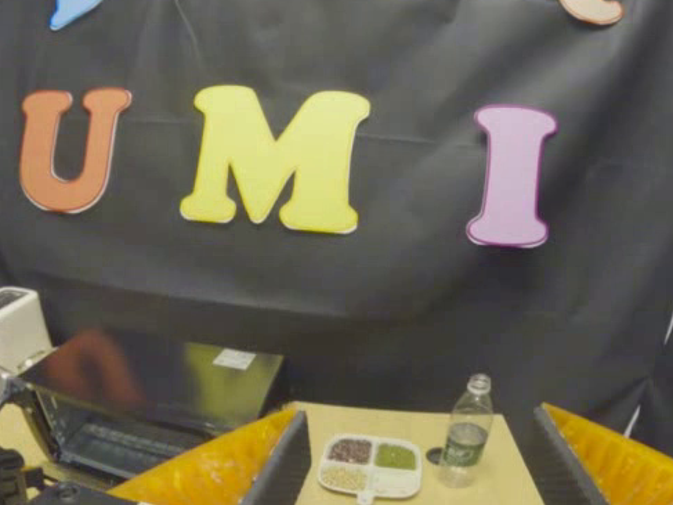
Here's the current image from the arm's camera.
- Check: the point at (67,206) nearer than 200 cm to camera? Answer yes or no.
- yes
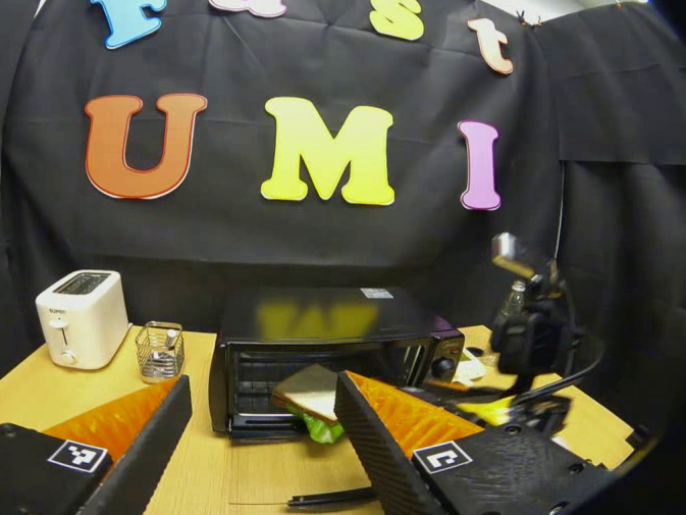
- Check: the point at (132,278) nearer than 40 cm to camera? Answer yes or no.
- no
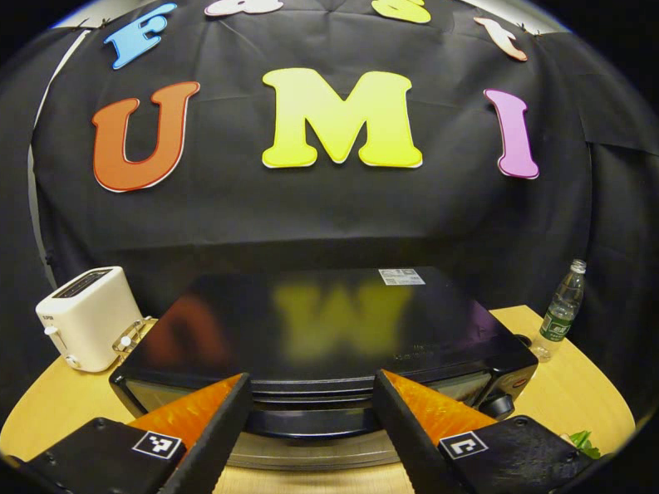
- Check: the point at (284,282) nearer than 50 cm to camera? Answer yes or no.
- yes
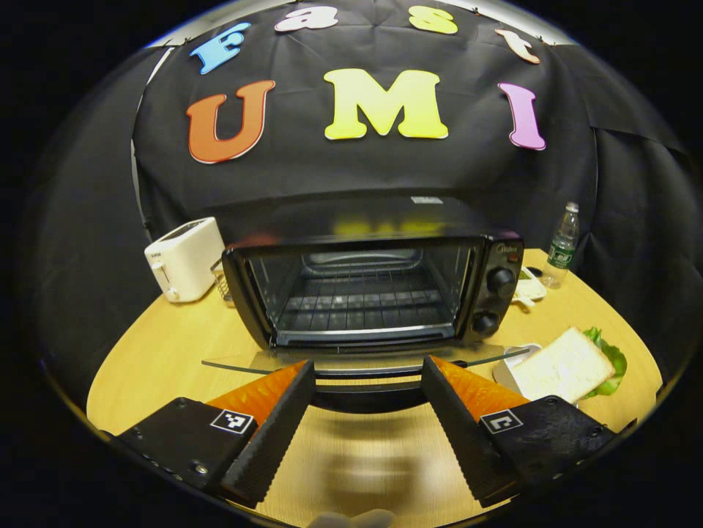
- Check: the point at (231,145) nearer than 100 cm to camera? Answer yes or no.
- yes
